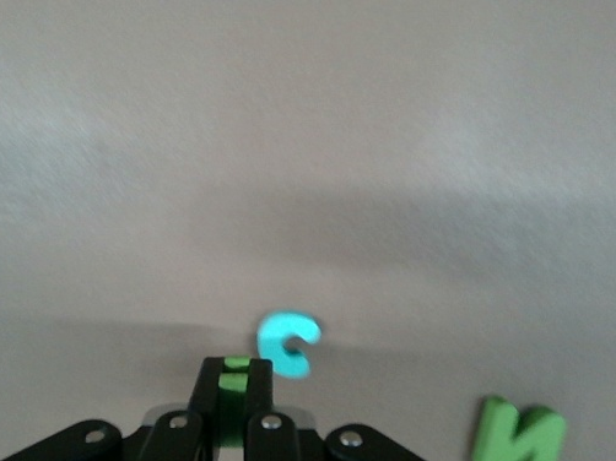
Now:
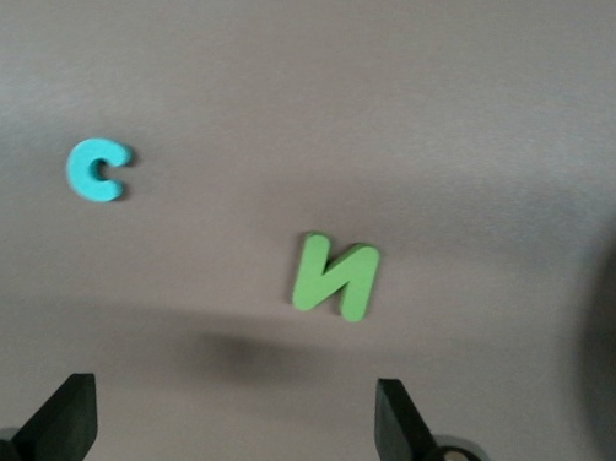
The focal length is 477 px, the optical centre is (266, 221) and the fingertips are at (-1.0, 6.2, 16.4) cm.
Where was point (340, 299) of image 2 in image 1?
out of view
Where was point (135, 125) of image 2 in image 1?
[326, 298]
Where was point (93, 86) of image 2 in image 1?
[289, 261]
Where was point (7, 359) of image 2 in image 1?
out of view
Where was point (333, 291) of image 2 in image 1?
[520, 459]
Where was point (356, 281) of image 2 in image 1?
[543, 450]
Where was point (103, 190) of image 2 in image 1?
[297, 366]
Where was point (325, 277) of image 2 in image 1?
[513, 446]
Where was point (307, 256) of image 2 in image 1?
[494, 425]
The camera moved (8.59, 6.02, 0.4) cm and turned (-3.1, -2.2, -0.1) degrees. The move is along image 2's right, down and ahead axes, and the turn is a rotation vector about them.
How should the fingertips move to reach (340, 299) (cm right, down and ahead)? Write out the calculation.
Same point in image 1: out of view, so can't triangulate
Estimated depth ≈ 20.0 cm
Right of the camera = (x - centre x) · depth / focal length = (340 - 266) · 20.0 / 477 = 3.1 cm
Down from the camera = (y - centre y) · depth / focal length = (299 - 221) · 20.0 / 477 = 3.3 cm
Offset = (right, down, depth) - fingertips = (3.1, 3.3, 20.0) - (-1.0, 6.2, 16.4) = (4.1, -2.9, 3.6) cm
Is that point where the fingertips would close? no
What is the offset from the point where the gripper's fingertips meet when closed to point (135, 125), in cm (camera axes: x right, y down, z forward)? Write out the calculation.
Same point in image 1: (326, 298)
Lens distortion: small
Without the rotation = (326, 298) rotated by (3.1, 2.2, 0.1) degrees = (344, 272)
Shift in x = 344 - 135 = 209 px
Pixels from centre = 344 - 266 = 78 px
Depth = (focal length · move right - pixels from centre · move ahead) / shift = (477 · 8.59 - 78 · 0.4) / 209 = (4097.43 - 31.2) / 209 = 4066.23 / 209 = 19.5 cm
Right of the camera = (x - centre x) · depth / focal length = (135 - 266) · 19.5 / 477 = -5.4 cm
Down from the camera = (y - centre y) · depth / focal length = (125 - 221) · 19.5 / 477 = -3.9 cm
Offset = (right, down, depth) - fingertips = (-5.4, -3.9, 19.5) - (-1.0, 6.2, 16.4) = (-4.4, -10.1, 3.1) cm
Is that point where the fingertips would close? no
